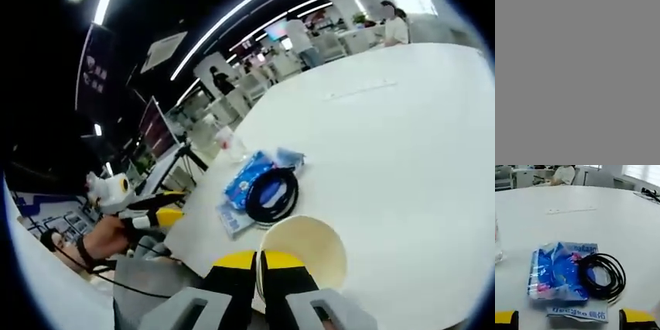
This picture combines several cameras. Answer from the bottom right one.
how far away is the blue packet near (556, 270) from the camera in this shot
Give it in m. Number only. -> 0.258
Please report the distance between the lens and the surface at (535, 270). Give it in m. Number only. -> 0.260
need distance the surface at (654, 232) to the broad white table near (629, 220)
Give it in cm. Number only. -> 14.2
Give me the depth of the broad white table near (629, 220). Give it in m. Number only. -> 0.646
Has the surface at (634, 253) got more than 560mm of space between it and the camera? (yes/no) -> No.
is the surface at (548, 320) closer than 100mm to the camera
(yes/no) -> No.
